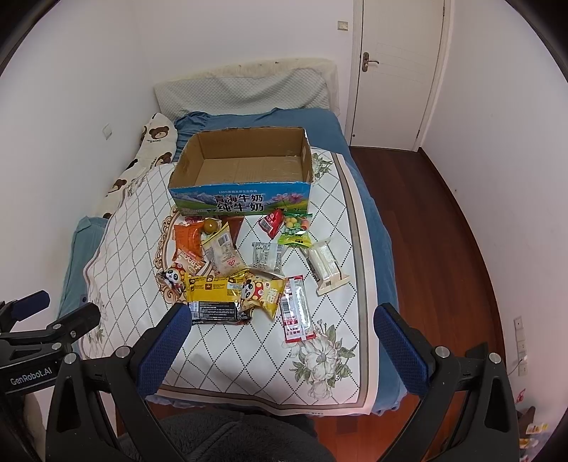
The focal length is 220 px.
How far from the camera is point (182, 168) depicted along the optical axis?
545 mm

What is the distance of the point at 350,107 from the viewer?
1716 mm

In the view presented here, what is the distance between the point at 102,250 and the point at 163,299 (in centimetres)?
33.4

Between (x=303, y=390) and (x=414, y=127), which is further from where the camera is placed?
(x=414, y=127)

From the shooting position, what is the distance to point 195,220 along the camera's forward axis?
21.17 inches

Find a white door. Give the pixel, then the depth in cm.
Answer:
(398,71), 131.8 cm

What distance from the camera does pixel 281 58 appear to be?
1.321 meters

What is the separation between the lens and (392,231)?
1.472 m

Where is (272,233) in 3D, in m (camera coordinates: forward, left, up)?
(0.498, 0.024, 0.018)

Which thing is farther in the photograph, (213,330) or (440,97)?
(440,97)

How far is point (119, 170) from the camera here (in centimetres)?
118.5

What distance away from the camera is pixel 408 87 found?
143.6 centimetres

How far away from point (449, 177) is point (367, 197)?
5.915 feet

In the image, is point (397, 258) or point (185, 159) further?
point (397, 258)

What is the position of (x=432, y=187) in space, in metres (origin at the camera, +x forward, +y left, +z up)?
(1.715, -1.445, 0.529)

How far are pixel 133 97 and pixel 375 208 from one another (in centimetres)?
191.3

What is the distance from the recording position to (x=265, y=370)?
1.230 feet

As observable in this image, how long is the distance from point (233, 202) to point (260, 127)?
0.948 feet

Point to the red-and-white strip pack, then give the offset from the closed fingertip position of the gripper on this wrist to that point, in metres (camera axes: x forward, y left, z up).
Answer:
(296,307), offset (0.292, -0.026, -0.095)
